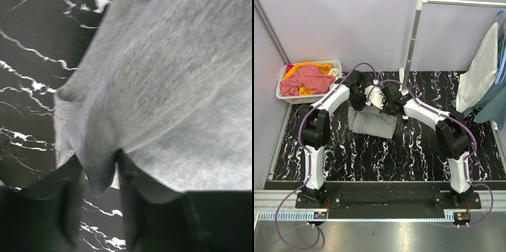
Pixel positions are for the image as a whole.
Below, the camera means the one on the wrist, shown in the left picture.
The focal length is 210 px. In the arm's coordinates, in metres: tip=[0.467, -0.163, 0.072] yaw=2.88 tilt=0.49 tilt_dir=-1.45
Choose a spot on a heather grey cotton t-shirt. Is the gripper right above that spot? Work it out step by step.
Heather grey cotton t-shirt: pixel (172, 94)
Spot straight below the gripper: (101, 154)
Offset right in the image: about 0.042 m
Offset up in the image: about 0.048 m
Image right, in the arm's axes = (cos(yaw), sin(yaw)) = (cos(2.88), sin(2.88)) = (-0.966, 0.259)
Image up, in the arm's axes = (-sin(yaw), cos(yaw)) = (-0.259, -0.966)
Move = offset right * image right + offset up * image up = 0.042 * (-0.966, 0.259) + 0.048 * (-0.259, -0.966) = (-0.053, -0.035) m
New position = tip + move = (0.467, -0.163) + (-0.053, -0.035) = (0.414, -0.198) m
Distance to move = sqrt((-0.053)^2 + (-0.035)^2) = 0.064 m
Lined up (within 0.02 m)? 0.064 >= 0.02, so no
